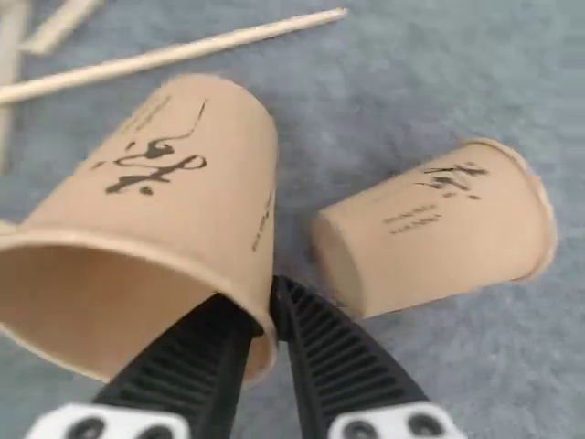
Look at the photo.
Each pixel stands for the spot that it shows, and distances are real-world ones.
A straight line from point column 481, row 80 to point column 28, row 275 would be 26.9 cm long.
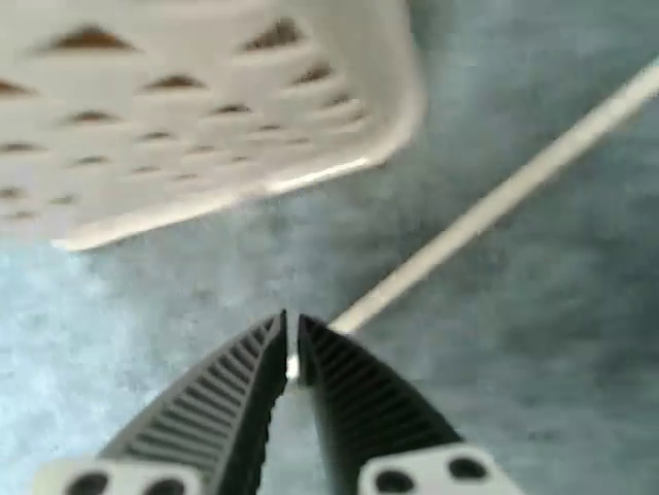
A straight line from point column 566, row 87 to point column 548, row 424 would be 9.3 cm long.
